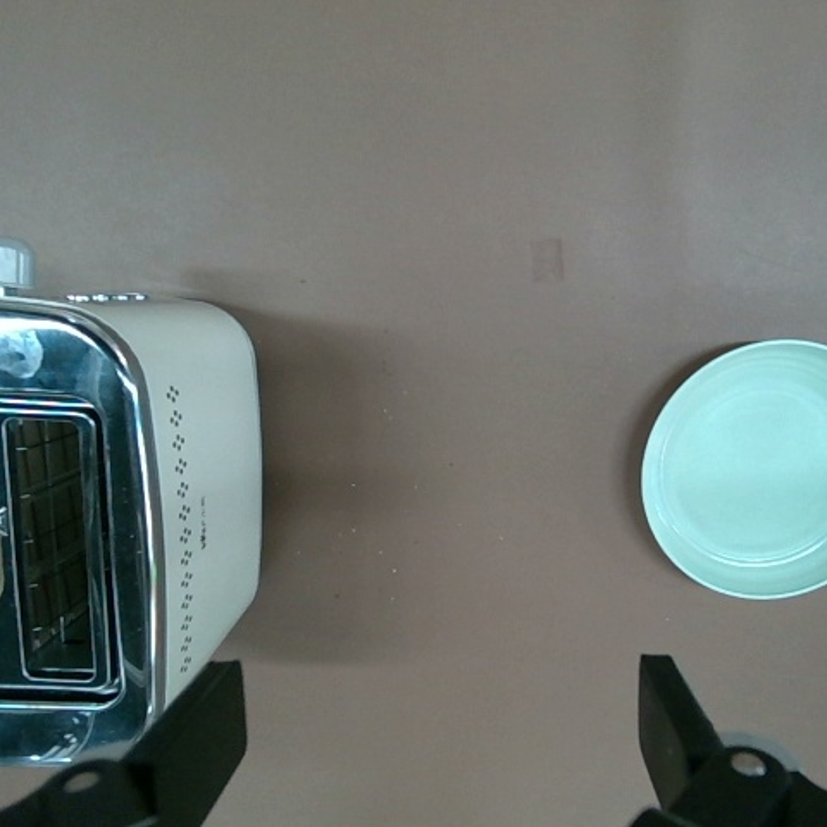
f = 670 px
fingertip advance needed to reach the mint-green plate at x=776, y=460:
34.5 centimeters
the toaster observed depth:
31.7 centimeters
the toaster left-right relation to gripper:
Left
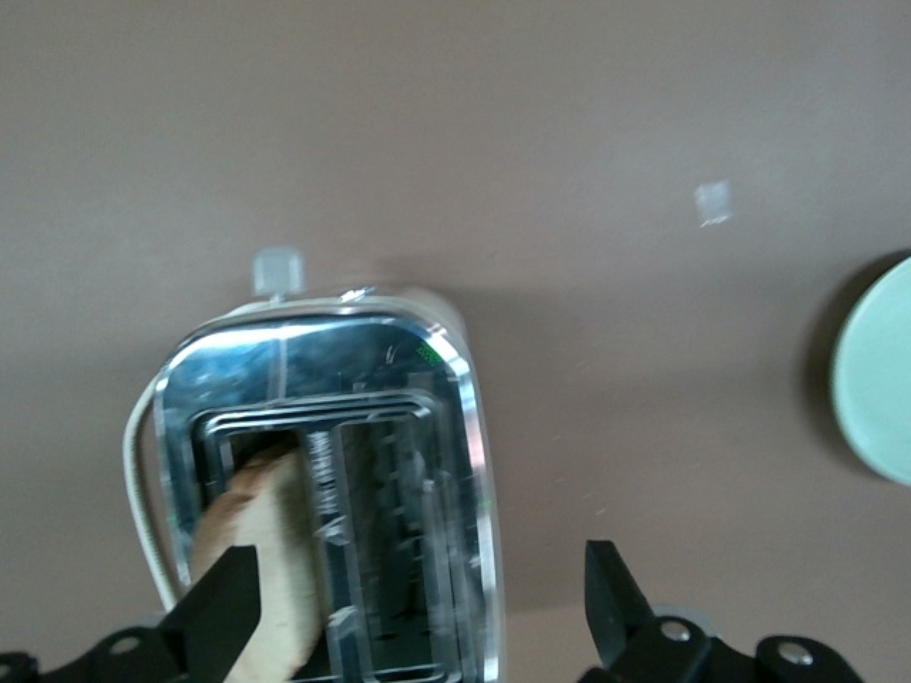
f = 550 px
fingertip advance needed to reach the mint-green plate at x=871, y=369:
28.0 centimeters
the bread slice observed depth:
25.0 centimeters
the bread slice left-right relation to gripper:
Left
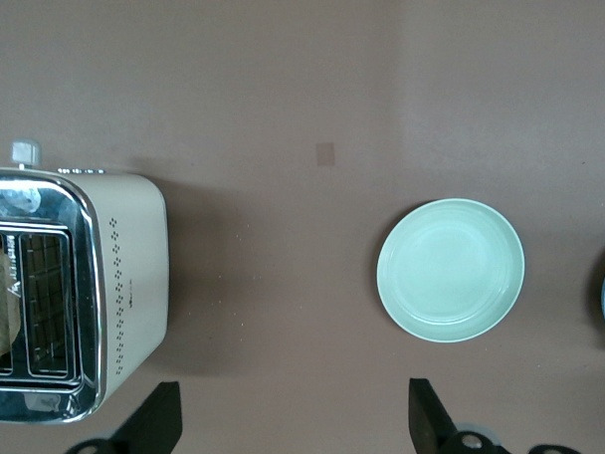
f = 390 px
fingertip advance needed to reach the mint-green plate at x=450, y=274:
37.0 centimeters
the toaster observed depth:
34.5 centimeters
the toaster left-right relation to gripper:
Left
